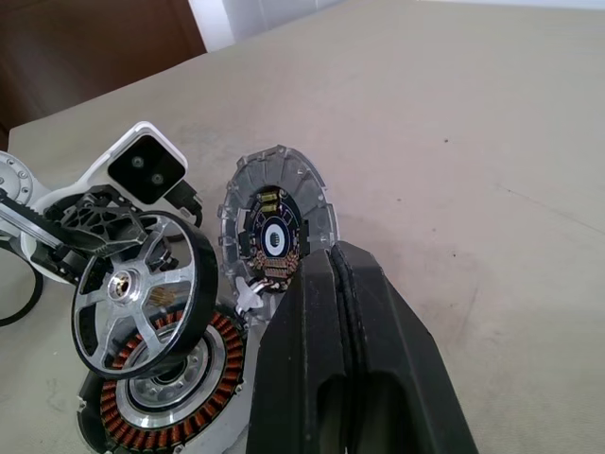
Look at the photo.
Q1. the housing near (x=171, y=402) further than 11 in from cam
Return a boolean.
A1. false

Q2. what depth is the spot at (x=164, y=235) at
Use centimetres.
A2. 18.0 cm

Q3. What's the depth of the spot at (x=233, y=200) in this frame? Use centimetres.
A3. 19.3 cm

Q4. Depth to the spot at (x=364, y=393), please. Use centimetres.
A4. 6.1 cm

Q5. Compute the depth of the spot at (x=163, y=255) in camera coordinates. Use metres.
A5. 0.178 m

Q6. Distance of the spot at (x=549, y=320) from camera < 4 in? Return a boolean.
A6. false

